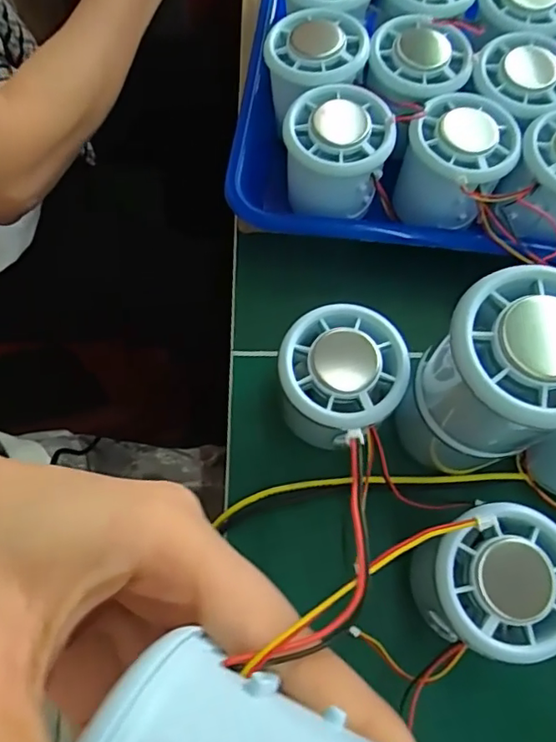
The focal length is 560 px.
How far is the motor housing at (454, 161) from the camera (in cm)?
30.2
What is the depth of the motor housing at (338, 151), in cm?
30.3
